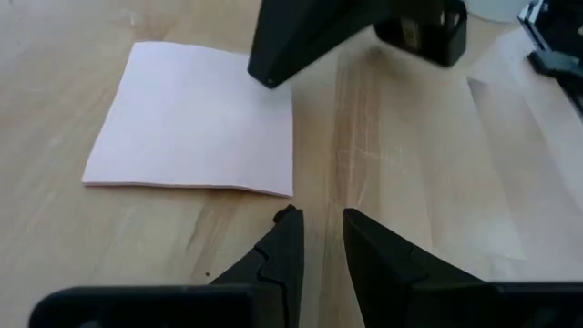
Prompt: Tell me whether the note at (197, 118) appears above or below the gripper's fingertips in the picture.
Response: Above.

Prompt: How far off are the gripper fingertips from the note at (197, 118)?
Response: Roughly 6.4 centimeters.

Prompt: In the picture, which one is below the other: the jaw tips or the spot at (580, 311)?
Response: The spot at (580, 311).

